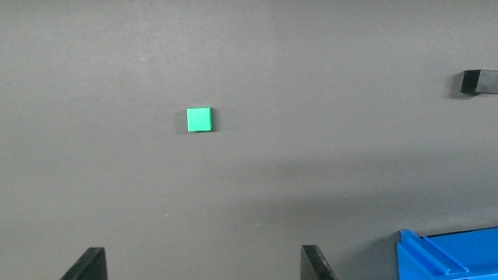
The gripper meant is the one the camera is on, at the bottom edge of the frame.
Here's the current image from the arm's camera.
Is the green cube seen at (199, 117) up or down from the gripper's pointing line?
up
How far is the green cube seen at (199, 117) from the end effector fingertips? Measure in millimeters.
approx. 388 mm
